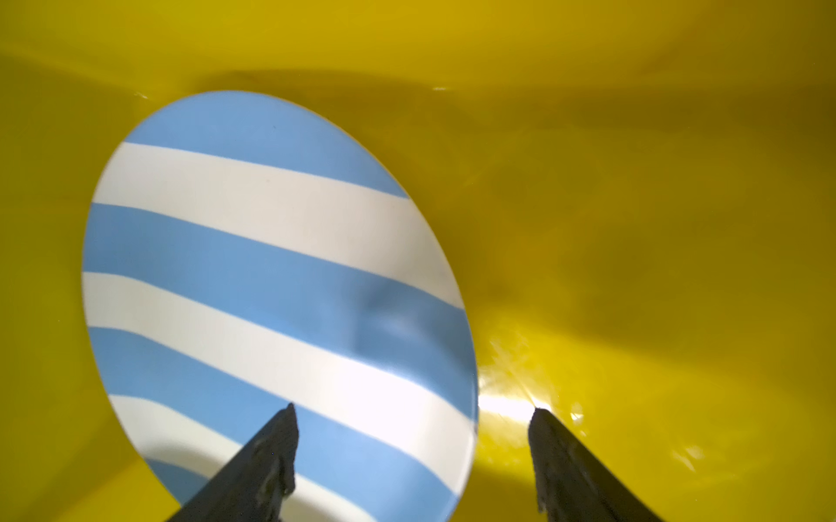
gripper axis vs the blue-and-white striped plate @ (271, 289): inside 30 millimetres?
no

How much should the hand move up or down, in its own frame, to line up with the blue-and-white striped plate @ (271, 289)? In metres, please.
Shift 0.020 metres up.

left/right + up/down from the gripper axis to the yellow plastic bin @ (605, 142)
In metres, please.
Move the gripper 0.072 metres right and 0.074 metres up.

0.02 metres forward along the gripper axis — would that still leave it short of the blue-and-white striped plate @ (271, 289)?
yes

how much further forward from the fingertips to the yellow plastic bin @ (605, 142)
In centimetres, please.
4.9 centimetres from the fingertips.

